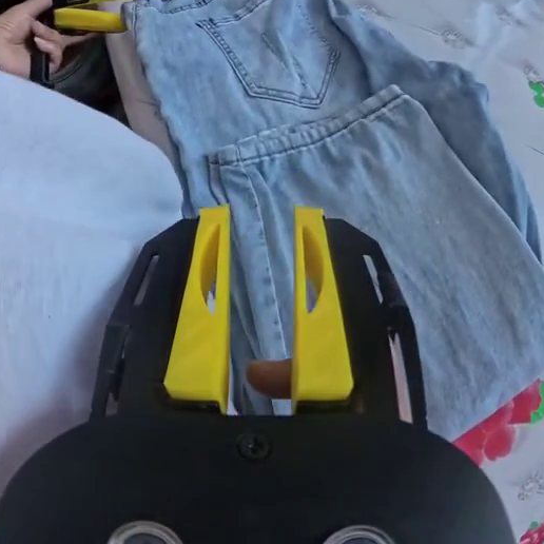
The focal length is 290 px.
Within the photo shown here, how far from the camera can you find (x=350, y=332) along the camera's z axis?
0.246 ft

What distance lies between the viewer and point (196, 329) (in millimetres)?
74

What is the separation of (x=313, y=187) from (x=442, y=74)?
169mm

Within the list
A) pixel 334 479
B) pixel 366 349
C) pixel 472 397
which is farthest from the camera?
pixel 472 397

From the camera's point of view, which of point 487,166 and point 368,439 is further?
point 487,166

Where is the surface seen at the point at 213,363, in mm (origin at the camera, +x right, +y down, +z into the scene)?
(-14, 22, 69)

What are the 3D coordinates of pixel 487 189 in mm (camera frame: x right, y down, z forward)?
(179, -59, 201)

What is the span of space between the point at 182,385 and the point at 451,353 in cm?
20.2

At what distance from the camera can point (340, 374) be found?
6.8 cm

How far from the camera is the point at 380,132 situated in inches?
8.49

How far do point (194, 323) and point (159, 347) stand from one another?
0.011m

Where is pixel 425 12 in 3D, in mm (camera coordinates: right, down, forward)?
(198, -299, 239)

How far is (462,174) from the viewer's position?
20.6cm

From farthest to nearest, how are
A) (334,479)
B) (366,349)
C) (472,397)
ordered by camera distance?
1. (472,397)
2. (366,349)
3. (334,479)

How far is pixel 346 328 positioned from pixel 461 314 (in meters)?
0.172

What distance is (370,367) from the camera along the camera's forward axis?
6.9 cm

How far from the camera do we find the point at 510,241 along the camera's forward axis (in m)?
0.193

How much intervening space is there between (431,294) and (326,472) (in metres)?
0.188

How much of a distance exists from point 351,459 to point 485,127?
274 mm

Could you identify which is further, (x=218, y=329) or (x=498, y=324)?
(x=498, y=324)

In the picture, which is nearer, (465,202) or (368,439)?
(368,439)

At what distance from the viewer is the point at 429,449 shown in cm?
5.0

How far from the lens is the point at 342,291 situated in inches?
3.29
